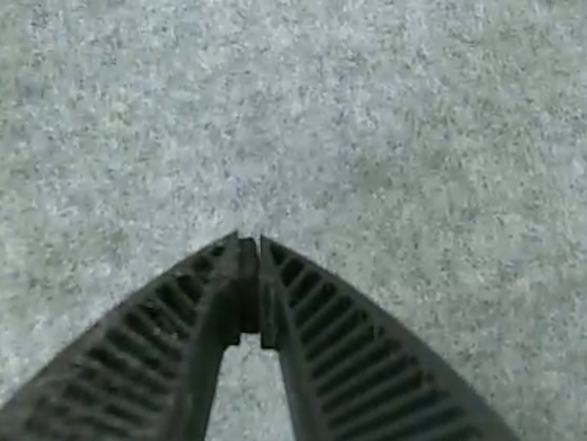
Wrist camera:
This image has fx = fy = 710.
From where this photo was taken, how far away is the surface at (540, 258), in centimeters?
19 centimeters.
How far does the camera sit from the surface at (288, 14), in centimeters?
20 centimeters.
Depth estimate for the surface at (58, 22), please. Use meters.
0.19 meters.
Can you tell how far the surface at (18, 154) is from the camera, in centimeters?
18 centimeters.
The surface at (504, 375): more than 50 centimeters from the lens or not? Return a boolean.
False
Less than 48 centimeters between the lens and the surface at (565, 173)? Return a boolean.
True
